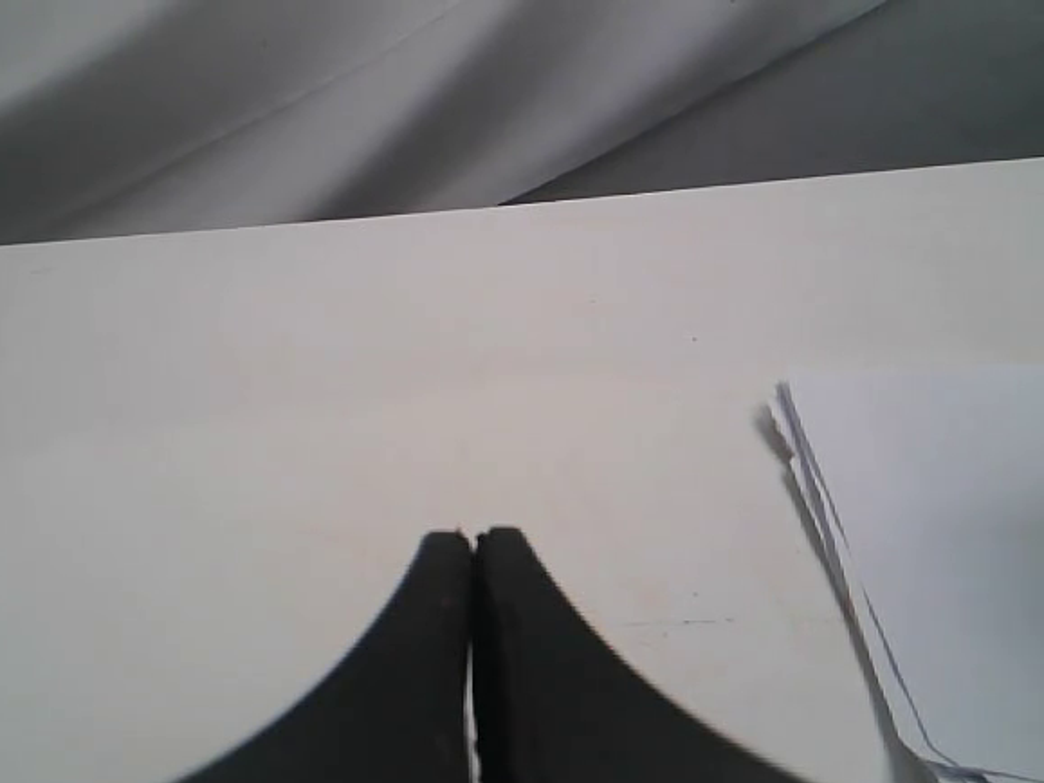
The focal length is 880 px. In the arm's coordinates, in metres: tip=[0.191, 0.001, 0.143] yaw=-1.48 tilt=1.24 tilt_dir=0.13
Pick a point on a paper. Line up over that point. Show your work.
Paper: pixel (938, 543)
Spot straight below the gripper: below the image
Gap right in the image ≈ 0.160 m
Gap up in the image ≈ 0.152 m
Image right, in the arm's axes = (cos(yaw), sin(yaw)) = (cos(-1.48), sin(-1.48)) = (0.091, -0.996)
Image up, in the arm's axes = (-sin(yaw), cos(yaw)) = (0.996, 0.091)
Move = gap right · image right + gap up · image up = 0.160 · (0.091, -0.996) + 0.152 · (0.996, 0.091) = (0.166, -0.146) m
Goal = tip + move = (0.191, 0.001) + (0.166, -0.146) = (0.357, -0.145) m
Distance to move = √(0.166² + (-0.146)²) = 0.221 m
Already lined up (within 0.02 m)? 0.221 ≥ 0.02, so no
